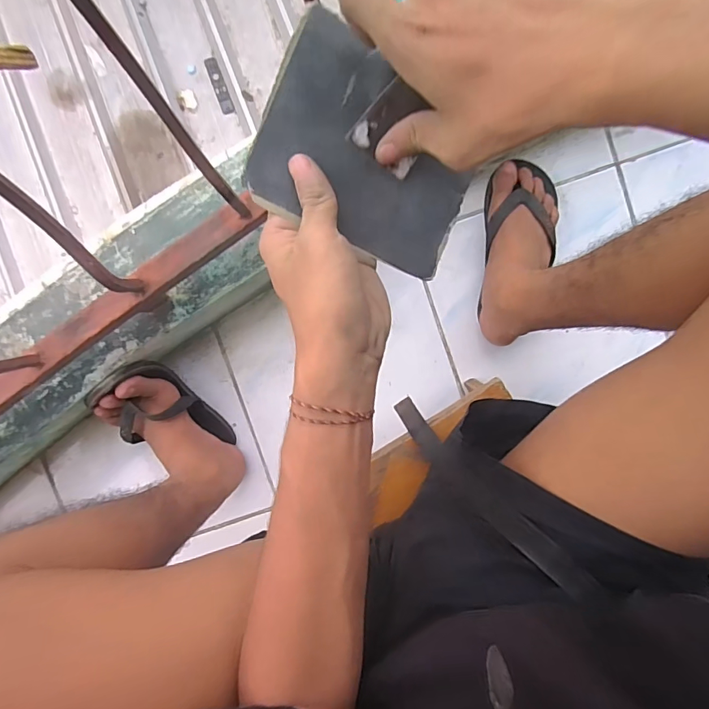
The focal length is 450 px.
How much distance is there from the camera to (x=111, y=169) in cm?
150.0

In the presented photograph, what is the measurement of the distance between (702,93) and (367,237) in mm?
173

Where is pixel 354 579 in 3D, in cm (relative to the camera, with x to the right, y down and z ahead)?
(0.0, 13.7, 27.8)

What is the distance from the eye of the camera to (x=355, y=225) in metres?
0.28

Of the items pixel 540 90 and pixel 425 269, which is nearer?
pixel 540 90

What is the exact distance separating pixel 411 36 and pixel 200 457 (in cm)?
49.2

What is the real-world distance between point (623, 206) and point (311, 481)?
0.60 metres

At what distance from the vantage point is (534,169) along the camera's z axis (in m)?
0.60

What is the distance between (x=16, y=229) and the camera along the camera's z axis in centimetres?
150.4

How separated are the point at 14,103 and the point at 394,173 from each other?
71.21 inches

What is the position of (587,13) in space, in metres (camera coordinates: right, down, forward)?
(0.092, -0.135, 0.175)

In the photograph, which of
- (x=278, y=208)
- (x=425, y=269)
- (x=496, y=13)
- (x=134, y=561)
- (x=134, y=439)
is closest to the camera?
(x=496, y=13)

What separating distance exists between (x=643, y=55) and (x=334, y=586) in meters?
0.30

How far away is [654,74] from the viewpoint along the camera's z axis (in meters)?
0.17

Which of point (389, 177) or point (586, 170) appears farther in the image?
point (586, 170)

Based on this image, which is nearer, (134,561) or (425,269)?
(425,269)

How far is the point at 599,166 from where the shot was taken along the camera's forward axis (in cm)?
61.3

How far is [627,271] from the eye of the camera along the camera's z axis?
0.34 metres

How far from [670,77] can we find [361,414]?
204 millimetres

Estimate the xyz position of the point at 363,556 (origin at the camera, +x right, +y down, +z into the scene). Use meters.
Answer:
(0.005, 0.125, 0.281)

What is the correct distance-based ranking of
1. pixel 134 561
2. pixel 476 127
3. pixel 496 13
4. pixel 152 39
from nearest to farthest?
pixel 496 13 → pixel 476 127 → pixel 134 561 → pixel 152 39

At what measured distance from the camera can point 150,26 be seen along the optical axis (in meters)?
1.48

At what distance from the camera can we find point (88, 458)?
0.65 m
